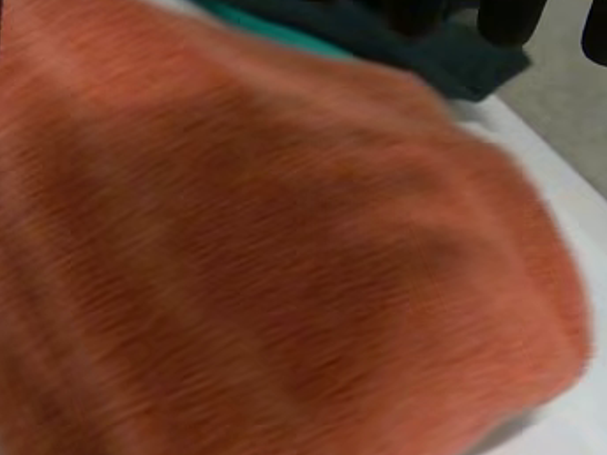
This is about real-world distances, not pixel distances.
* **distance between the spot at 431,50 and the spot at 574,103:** 27.5cm
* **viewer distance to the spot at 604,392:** 34.1cm
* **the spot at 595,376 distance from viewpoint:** 34.7cm
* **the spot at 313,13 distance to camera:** 46.1cm
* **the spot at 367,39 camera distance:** 48.5cm
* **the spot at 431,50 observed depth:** 56.0cm
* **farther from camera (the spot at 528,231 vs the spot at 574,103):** The spot at 574,103
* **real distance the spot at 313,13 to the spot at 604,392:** 28.9cm
